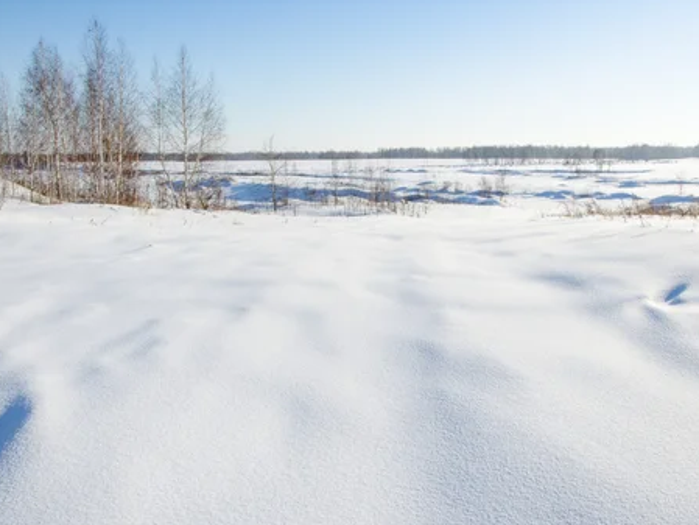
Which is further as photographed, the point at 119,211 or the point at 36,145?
the point at 36,145

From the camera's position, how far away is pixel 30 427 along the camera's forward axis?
1.52 metres

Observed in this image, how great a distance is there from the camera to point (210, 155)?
19.8 metres

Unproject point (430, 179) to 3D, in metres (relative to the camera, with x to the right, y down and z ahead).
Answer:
(6.43, -6.65, 37.90)

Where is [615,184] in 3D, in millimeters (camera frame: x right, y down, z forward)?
(18757, -5542, 33968)

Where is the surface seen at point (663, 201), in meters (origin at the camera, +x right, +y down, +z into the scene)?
(15.52, -3.03, 23.90)

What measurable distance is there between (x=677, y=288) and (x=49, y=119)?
2302 centimetres

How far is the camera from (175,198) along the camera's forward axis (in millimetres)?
16693

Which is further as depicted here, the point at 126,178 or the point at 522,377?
the point at 126,178

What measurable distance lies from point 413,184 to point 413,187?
1.87 meters

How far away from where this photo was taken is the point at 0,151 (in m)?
23.4

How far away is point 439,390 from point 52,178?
73.3 feet

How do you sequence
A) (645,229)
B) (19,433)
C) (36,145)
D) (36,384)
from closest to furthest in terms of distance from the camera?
(19,433) → (36,384) → (645,229) → (36,145)

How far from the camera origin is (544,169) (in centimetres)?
5508

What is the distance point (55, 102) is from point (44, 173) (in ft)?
20.0

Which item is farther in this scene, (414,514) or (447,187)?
(447,187)

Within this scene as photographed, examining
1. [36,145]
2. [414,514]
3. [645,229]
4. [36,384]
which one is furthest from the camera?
[36,145]

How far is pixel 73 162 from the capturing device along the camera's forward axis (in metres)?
20.2

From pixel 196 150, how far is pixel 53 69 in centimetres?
733

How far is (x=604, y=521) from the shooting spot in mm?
1171

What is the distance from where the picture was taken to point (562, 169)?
55.0 metres

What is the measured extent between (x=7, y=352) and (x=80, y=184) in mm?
23074

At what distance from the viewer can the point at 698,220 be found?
27.0ft
